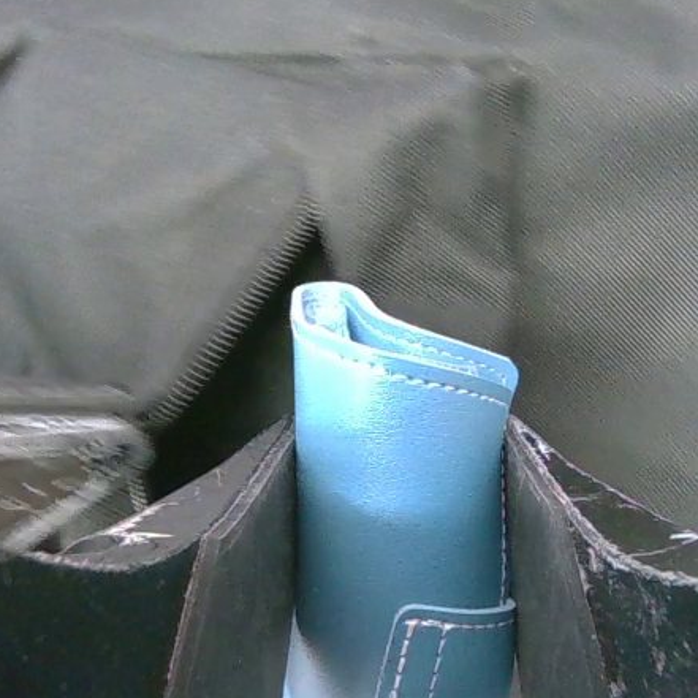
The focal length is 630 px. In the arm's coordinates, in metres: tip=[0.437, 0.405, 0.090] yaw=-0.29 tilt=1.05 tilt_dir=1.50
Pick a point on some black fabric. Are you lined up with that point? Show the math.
Black fabric: at (614, 176)
Going straight down, the gripper lands at: (402, 428)
Gap right in the image: about 0.050 m
Gap up in the image: about 0.066 m
Image right, in the arm's axes = (cos(yaw), sin(yaw)) = (cos(-0.29), sin(-0.29)) = (0.958, -0.286)
Image up, in the arm's axes = (-sin(yaw), cos(yaw)) = (0.286, 0.958)
Move = gap right * image right + gap up * image up = 0.050 * (0.958, -0.286) + 0.066 * (0.286, 0.958) = (0.067, 0.049) m
New position = tip + move = (0.437, 0.405) + (0.067, 0.049) = (0.504, 0.454) m
Length of the move = sqrt(0.067^2 + 0.049^2) = 0.083 m
Lined up (within 0.02 m)? 0.083 >= 0.02, so no
